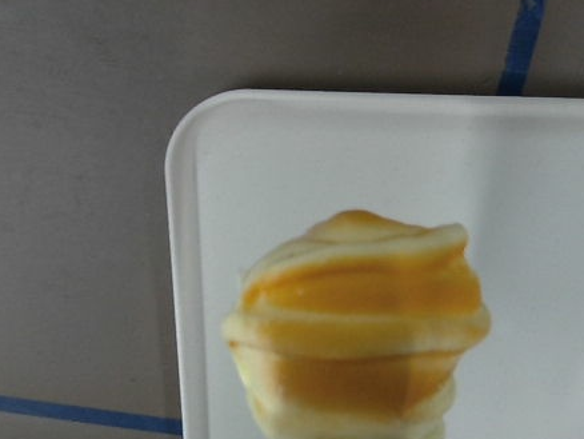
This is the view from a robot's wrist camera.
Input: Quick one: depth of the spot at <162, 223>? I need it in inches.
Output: 10.8 inches
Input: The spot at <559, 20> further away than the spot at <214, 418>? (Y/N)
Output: N
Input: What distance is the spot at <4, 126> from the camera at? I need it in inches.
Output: 10.2 inches
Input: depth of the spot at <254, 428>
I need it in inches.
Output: 12.2 inches
